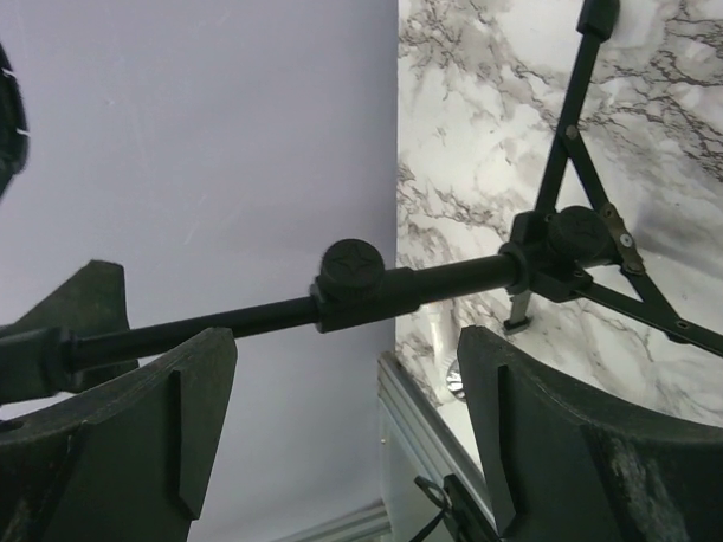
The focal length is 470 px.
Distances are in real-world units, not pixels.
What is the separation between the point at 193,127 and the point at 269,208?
0.106 m

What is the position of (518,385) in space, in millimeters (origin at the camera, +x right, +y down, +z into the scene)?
(32, 23, 94)

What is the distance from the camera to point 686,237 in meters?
0.195

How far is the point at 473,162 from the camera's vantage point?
13.32 inches

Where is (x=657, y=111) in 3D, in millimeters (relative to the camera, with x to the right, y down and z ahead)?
(128, -69, 198)

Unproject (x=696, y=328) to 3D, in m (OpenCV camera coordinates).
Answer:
(0.132, 0.023, 0.179)

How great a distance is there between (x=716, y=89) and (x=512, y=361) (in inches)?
5.96

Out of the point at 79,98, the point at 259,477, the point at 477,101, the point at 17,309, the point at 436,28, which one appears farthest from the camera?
the point at 259,477

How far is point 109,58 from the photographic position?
39.0 cm

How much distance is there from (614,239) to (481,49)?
17.8 cm

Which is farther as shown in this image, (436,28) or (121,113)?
(121,113)

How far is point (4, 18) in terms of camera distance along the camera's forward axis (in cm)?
35.9

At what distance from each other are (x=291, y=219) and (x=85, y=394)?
41.4cm

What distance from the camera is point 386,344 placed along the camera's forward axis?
0.618 meters

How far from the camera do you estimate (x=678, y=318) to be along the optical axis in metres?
0.182

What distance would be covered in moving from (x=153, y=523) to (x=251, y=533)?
67.7cm

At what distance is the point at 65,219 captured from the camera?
0.425 meters

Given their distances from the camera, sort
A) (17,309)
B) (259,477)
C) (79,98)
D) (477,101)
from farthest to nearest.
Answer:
1. (259,477)
2. (17,309)
3. (79,98)
4. (477,101)

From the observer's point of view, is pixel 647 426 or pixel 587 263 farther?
pixel 587 263

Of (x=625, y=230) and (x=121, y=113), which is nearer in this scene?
(x=625, y=230)

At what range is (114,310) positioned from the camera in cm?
20.7

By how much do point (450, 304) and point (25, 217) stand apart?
1.264 ft

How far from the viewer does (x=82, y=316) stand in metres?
0.206
